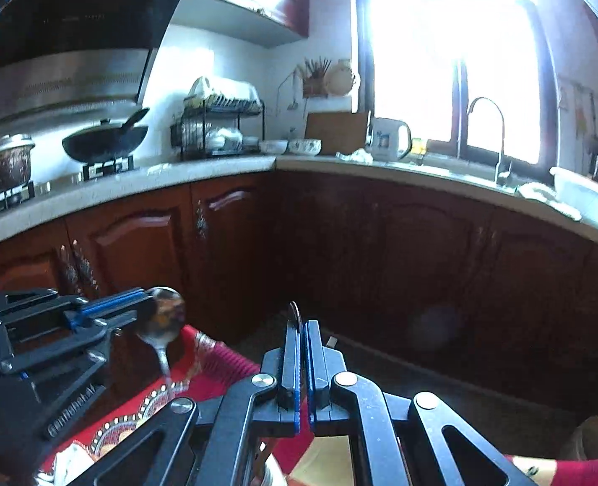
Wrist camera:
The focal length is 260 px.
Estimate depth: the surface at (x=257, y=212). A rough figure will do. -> 103 centimetres
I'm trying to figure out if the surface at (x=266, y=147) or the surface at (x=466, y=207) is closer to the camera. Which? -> the surface at (x=466, y=207)
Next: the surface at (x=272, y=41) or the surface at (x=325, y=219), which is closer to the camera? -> the surface at (x=325, y=219)
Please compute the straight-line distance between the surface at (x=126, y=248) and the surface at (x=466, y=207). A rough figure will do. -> 98 centimetres
